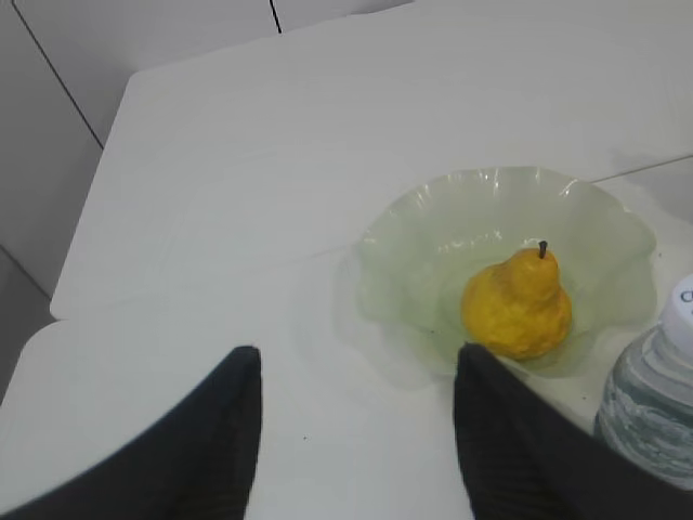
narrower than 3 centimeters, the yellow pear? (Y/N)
N
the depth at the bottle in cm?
23.3 centimeters
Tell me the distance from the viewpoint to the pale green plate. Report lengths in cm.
48.1 centimeters
